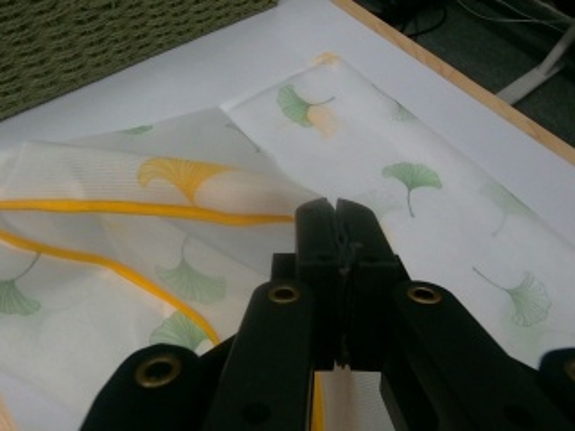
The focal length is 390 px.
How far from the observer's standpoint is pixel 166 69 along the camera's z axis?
40.8cm

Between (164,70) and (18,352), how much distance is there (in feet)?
0.94

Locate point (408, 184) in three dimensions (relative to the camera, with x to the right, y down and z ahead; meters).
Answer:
(0.112, -0.029, 0.360)

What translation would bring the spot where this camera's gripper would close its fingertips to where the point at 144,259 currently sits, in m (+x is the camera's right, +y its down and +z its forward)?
(-0.115, 0.026, 0.176)

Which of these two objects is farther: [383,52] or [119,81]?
[383,52]

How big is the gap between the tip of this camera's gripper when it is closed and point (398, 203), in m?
0.25

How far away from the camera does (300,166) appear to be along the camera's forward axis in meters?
0.36

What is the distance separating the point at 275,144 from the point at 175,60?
0.15m

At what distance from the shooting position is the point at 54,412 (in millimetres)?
240

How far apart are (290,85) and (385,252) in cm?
36.4

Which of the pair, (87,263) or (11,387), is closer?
(11,387)

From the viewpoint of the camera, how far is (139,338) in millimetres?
263

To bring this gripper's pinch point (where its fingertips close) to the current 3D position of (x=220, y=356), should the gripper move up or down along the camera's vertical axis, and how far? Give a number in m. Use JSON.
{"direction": "down", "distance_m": 0.018}

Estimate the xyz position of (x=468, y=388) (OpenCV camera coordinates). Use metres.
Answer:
(0.023, 0.022, 0.050)

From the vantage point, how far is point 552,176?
0.38 metres

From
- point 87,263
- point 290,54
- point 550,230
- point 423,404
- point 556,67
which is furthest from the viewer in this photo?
point 556,67

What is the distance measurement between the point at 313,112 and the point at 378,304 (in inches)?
13.42

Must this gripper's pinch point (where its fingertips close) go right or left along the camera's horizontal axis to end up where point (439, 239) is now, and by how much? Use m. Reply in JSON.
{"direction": "right", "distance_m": 0.119}

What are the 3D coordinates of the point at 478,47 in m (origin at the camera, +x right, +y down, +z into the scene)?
(0.790, -0.694, 1.592)

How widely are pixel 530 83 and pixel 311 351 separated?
173.7 centimetres

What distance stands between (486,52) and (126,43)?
1.61 meters

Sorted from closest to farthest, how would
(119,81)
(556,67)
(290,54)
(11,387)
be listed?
(11,387) < (119,81) < (290,54) < (556,67)

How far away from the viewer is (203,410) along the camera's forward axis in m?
0.06

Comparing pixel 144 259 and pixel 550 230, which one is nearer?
pixel 144 259

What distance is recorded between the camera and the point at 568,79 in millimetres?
1527

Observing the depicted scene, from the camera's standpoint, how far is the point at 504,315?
0.30 m

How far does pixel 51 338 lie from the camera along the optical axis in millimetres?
260
